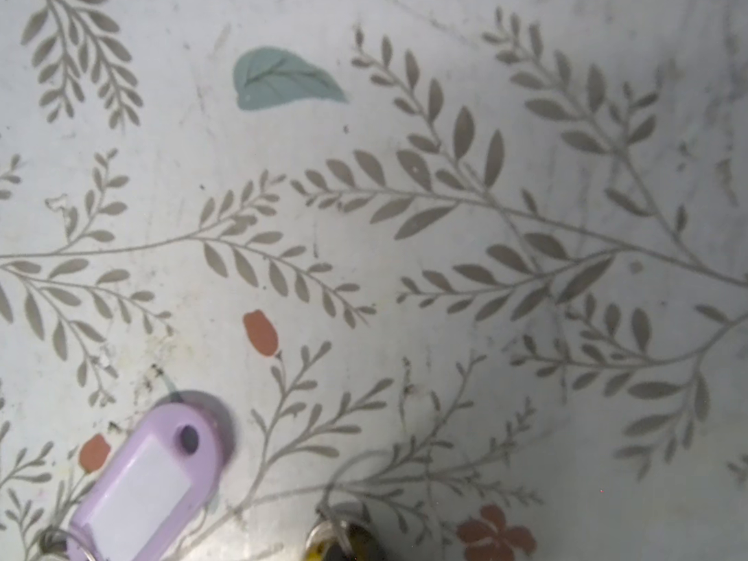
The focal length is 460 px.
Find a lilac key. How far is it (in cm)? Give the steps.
Location: (152, 489)
Edge pixels: (104, 470), (182, 529)
Size in pixels = √((182 - 104)² + (529 - 470)²) = 98 px
Real size ≈ 2.3 cm
Distance = focal length × real size / size in pixels = 460 × 2.3 / 98 = 10.8 cm
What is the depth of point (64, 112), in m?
0.100
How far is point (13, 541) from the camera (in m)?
0.116
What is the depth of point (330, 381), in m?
0.098
